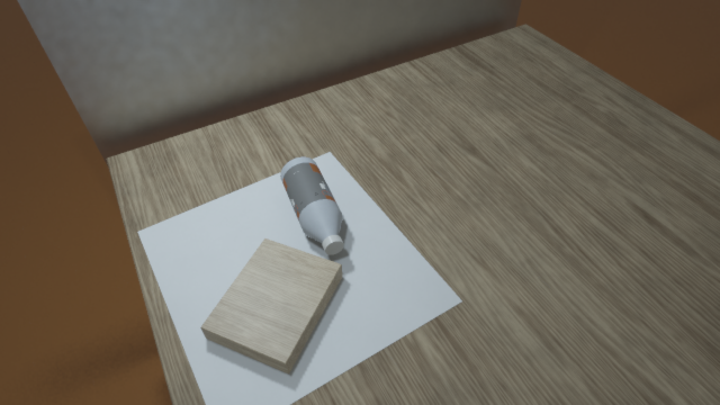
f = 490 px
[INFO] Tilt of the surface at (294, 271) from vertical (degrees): 90
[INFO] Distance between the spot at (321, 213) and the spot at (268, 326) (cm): 18.6
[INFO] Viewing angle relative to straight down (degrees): 43
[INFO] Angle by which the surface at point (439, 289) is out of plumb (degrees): 90
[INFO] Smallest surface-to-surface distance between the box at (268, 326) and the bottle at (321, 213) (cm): 1.1
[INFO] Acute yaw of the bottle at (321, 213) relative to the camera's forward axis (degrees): 20
